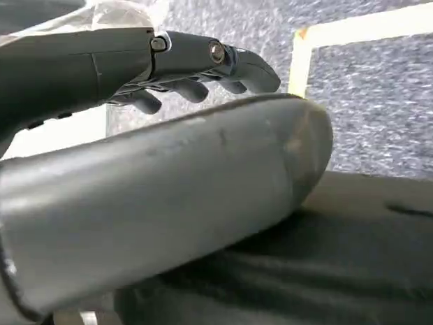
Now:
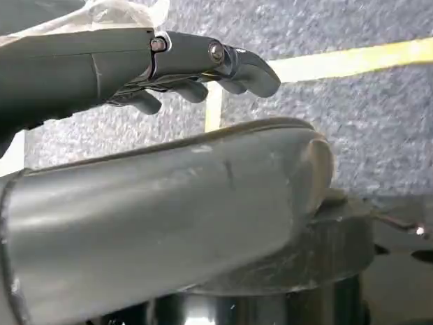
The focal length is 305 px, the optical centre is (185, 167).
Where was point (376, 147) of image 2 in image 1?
out of view
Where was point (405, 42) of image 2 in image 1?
out of view
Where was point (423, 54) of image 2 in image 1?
out of view
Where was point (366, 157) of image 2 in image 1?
out of view
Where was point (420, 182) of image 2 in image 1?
out of view
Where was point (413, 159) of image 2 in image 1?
out of view
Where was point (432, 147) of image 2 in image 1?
out of view
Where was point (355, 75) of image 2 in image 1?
out of view
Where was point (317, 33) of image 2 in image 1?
out of view
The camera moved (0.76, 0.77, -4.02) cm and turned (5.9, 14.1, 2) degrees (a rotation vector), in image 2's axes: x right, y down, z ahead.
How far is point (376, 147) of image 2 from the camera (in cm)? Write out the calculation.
Match in image 1: out of view, so can't triangulate
Depth ≈ 41.0 cm
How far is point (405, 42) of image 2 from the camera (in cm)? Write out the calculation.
Match in image 1: out of view, so can't triangulate
Depth ≈ 37.9 cm
